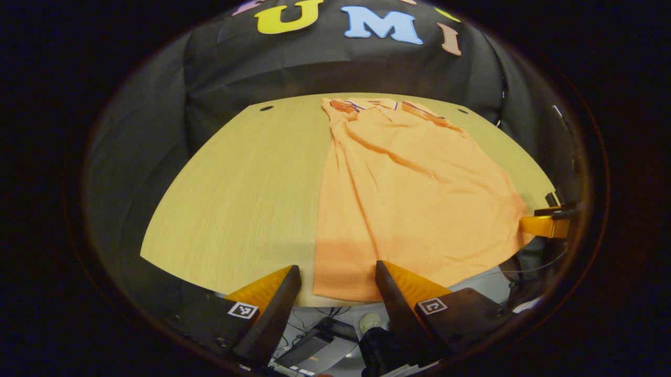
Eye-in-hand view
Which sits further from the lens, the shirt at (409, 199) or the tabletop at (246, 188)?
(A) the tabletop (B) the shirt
(A)
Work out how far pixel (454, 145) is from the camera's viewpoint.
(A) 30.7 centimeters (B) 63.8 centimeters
(A)
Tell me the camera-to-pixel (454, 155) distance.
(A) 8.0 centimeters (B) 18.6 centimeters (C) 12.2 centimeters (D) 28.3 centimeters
(D)
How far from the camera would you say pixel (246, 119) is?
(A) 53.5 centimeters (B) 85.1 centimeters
(A)
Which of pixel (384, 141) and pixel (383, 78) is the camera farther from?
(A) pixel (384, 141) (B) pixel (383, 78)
(B)
